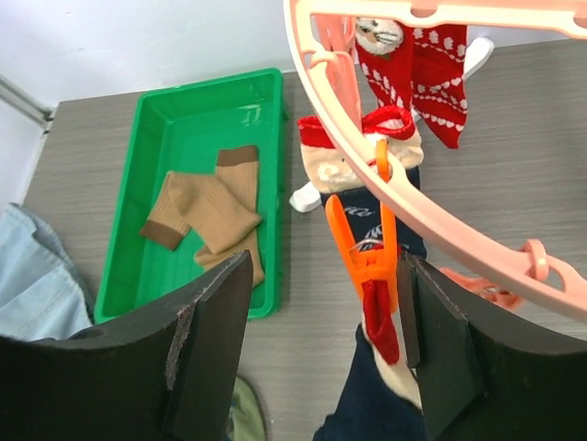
Query: With a barrier placed midway between the tan sock located at (x=208, y=206) and the navy sock located at (x=387, y=418), which side of it in the image, right or left, would the arm reach to grab the navy sock located at (x=387, y=418)?
Result: right
Query: After mirroring the image left-to-right, is the navy sock located at (x=387, y=418) on the left or right side?
Result: left
